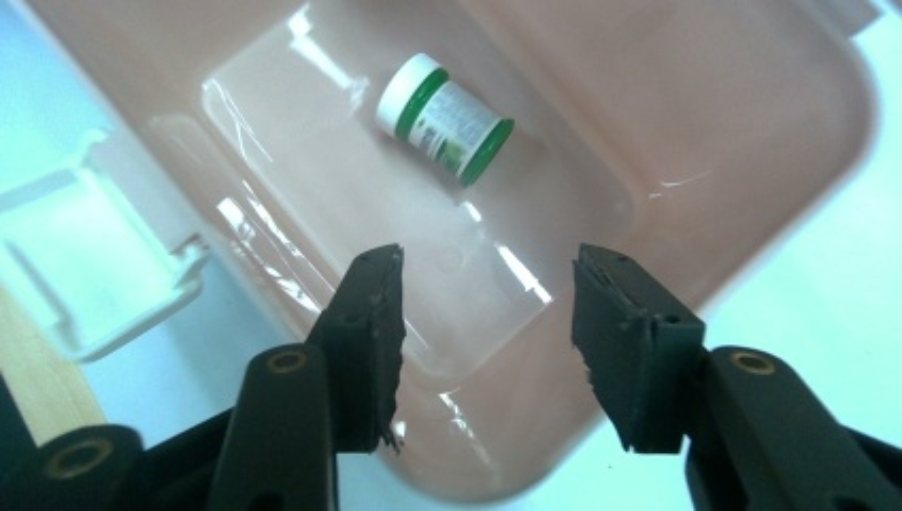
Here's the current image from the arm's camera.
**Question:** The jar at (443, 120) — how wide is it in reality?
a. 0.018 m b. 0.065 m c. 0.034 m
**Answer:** c

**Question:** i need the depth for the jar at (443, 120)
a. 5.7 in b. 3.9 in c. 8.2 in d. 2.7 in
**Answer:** c

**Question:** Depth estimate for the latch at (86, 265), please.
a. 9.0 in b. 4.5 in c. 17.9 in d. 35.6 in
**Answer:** a

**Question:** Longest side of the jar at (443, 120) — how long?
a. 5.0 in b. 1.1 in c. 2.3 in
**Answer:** c

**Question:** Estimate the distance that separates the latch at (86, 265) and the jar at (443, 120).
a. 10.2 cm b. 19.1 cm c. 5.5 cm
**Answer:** b

